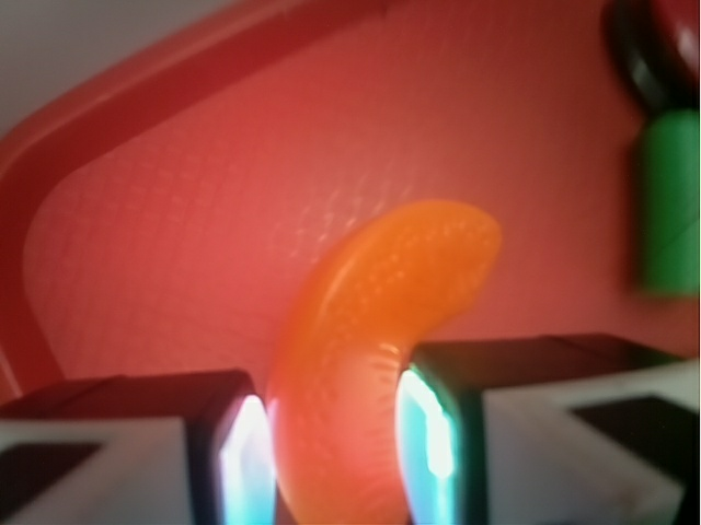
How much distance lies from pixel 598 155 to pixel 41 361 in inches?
9.15

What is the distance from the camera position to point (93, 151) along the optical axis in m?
0.131

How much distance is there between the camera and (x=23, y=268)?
12.9cm

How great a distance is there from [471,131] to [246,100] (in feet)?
0.289

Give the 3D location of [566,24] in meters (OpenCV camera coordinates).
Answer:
(0.101, -0.106, 0.143)

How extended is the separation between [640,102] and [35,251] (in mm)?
255

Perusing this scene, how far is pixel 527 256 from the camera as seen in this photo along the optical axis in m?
0.137

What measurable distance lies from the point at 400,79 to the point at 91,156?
12.3 cm

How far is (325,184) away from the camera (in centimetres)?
13.5

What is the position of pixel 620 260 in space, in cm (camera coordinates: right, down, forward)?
(11.5, -0.3, 13.7)

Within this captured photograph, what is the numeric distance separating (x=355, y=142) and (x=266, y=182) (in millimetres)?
37

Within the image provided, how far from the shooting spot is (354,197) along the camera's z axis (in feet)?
0.444

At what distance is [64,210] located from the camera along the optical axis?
0.131 m

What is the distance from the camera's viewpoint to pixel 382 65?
0.140 m

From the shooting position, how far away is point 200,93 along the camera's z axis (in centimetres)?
13.5

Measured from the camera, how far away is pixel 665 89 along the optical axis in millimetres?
126

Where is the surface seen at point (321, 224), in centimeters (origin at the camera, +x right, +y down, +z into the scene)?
(-0.4, -1.6, 13.4)

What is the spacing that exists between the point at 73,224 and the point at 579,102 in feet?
0.680
